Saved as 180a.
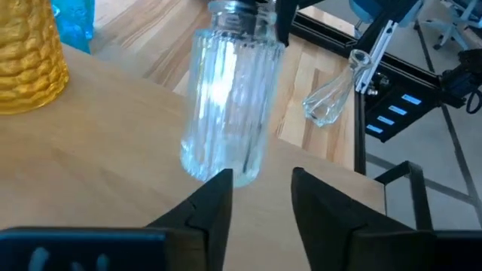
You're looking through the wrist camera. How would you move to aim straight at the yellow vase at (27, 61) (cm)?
left by 12.3 centimeters, up by 5.0 centimeters
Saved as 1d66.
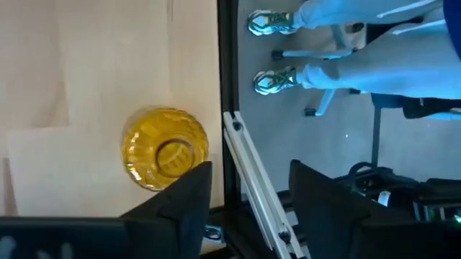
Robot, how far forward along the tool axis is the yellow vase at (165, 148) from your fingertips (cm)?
~3.7 centimeters
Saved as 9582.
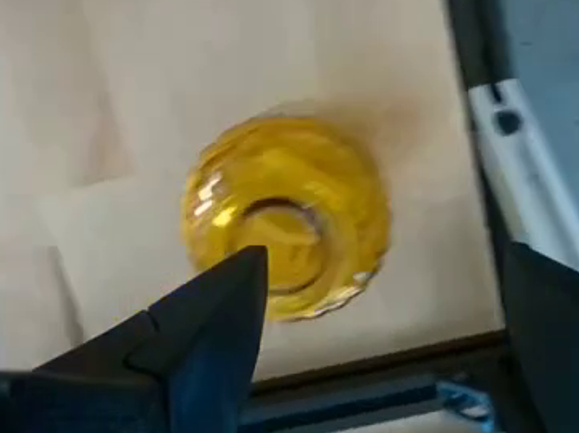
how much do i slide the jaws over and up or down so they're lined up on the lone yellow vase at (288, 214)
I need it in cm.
left by 2.4 centimeters, up by 0.1 centimeters
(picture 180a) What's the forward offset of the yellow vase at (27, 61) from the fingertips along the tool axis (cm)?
~3.6 centimeters
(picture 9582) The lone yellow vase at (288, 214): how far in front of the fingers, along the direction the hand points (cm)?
~2.6 centimeters
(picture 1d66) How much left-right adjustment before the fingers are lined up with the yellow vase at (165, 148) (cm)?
left by 5.2 centimeters
